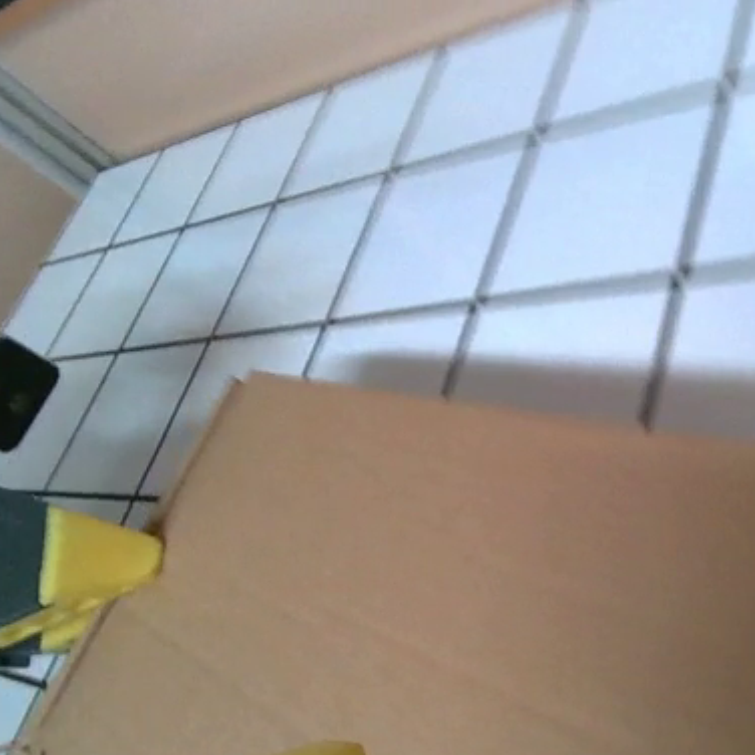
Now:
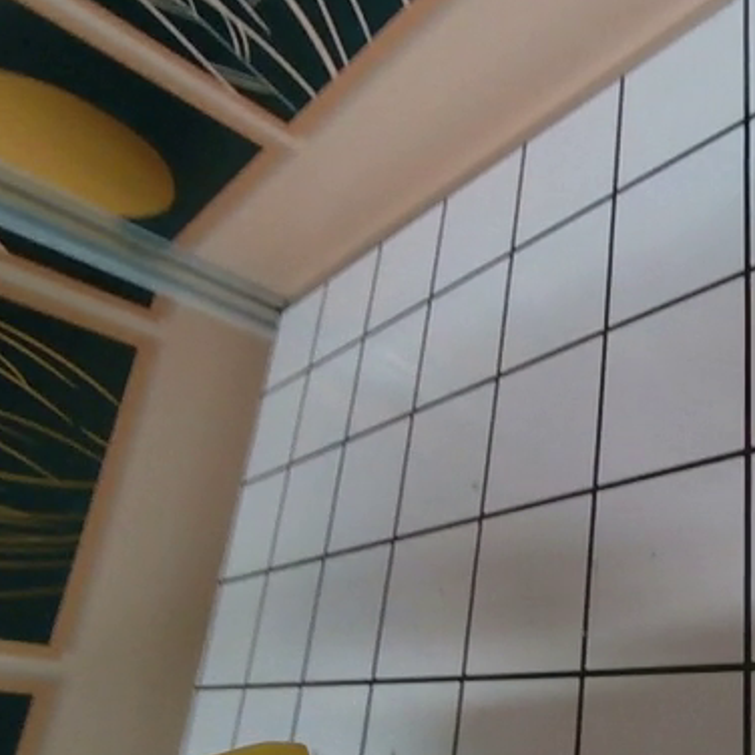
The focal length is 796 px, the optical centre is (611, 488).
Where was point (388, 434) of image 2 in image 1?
[171, 359]
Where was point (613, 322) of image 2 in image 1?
[490, 296]
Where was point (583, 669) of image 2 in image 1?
out of view
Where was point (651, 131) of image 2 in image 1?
[603, 72]
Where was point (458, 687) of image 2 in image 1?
hidden
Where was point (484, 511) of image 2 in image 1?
hidden
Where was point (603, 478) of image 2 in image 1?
hidden
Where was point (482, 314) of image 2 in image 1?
[332, 240]
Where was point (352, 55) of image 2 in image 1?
out of view
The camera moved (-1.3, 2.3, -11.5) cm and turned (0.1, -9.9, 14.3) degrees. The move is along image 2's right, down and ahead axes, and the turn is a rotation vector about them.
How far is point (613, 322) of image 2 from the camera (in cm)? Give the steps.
In image 1: (490, 296)
Lens distortion: small
Without the rotation = (490, 296) rotated by (-0.1, 9.9, -14.3) degrees = (584, 319)
Shift in x = 584 - 613 = -29 px
Pixels from centre = 584 - 611 = -27 px
Depth = (focal length * move right - pixels from centre * move ahead) / shift = (796 * (-1.3) - (-27) * (-11.5)) / (-29) = (-1034.8 - 310.5) / (-29) = -1345.3 / (-29) = 46.4 cm
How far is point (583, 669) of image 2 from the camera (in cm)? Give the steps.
In image 1: out of view, so can't triangulate
Depth by eye ≈ 40.8 cm
